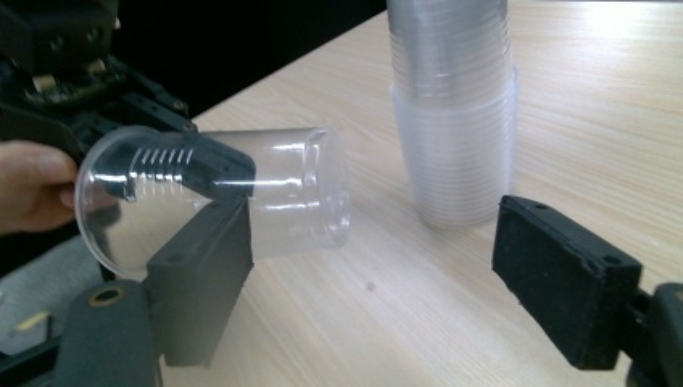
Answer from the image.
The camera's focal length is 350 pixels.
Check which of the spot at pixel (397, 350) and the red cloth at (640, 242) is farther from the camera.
not in frame
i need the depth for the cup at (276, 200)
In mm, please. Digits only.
135
